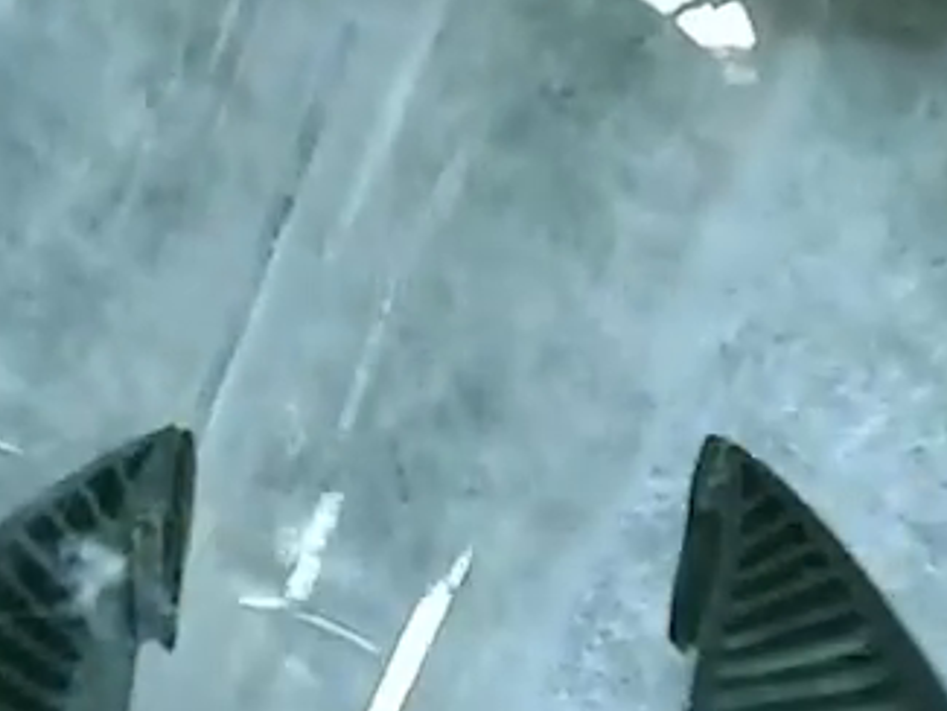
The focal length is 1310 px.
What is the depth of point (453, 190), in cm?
14.7
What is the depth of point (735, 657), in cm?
9.5
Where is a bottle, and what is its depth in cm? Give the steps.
Location: (456, 368)
Endpoints: (314, 166), (684, 315)
Size in the image = √((684 − 314)² + (315 − 166)²) = 399 px
Actual size ≈ 4.5 cm
Depth = focal length × actual size / size in the image = 1310 × 4.5 / 399 = 14.8 cm
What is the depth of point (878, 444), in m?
0.15
